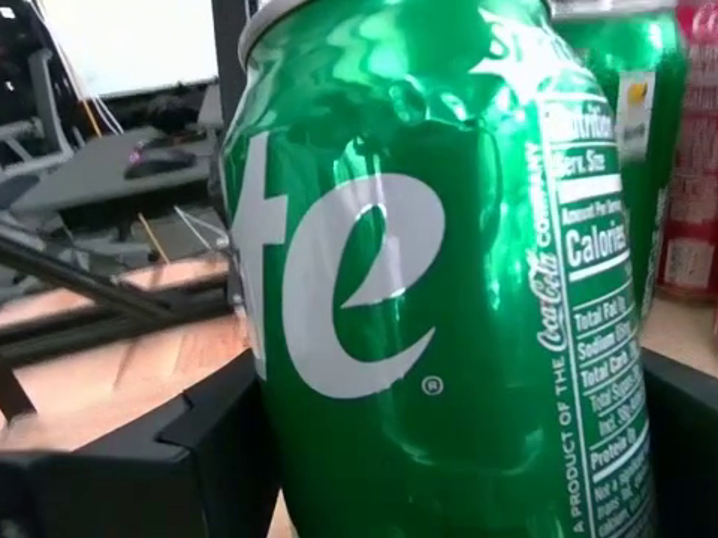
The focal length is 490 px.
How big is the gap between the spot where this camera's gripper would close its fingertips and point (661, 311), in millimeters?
142

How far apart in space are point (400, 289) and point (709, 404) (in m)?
0.05

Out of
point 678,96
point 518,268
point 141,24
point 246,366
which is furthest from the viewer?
point 141,24

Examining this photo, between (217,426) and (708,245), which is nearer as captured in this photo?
(217,426)

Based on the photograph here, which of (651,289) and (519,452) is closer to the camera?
(519,452)

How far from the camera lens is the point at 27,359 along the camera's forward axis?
1.780ft

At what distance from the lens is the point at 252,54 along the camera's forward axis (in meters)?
0.08

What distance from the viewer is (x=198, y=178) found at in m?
0.91

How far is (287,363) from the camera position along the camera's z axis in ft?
0.23

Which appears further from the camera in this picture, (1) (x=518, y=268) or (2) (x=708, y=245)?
(2) (x=708, y=245)

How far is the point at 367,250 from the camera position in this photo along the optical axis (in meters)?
0.06

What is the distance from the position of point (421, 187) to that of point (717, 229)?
17.4cm

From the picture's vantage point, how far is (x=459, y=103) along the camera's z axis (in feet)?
0.19

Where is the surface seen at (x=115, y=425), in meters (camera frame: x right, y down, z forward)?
(-0.202, 0.131, 0.429)

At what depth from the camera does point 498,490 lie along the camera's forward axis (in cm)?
5.9

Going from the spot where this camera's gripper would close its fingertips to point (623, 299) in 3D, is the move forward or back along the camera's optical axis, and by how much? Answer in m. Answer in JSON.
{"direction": "back", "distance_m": 0.041}

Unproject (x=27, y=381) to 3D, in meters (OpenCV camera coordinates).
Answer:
(-0.323, 0.111, 0.513)

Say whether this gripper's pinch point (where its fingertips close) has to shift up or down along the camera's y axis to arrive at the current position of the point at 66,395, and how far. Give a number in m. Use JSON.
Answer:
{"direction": "down", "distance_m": 0.099}

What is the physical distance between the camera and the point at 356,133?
62mm

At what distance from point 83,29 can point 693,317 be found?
308.3 cm

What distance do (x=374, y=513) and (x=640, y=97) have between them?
138mm

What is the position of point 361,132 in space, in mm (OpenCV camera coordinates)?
(0, -17, 62)

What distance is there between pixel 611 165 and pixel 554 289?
22 mm

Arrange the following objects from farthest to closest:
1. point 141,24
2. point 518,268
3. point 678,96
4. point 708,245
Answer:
point 141,24 → point 708,245 → point 678,96 → point 518,268

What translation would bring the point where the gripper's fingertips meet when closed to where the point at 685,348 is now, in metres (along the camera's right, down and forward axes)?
(0.105, 0.013, 0.069)

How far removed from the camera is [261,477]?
0.271 feet

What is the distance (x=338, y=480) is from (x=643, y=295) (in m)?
0.16
